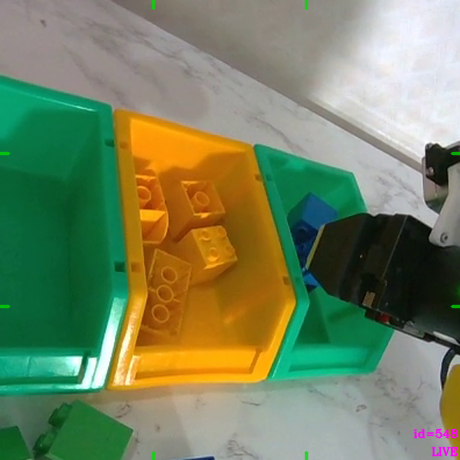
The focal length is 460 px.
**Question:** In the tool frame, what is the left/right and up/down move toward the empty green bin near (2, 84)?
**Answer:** 12.8 cm left, 2.3 cm up

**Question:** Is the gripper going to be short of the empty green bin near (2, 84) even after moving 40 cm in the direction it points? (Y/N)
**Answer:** N

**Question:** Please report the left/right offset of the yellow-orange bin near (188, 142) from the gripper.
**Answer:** 2.2 cm left

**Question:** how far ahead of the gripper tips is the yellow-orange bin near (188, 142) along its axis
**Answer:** approx. 26.6 cm

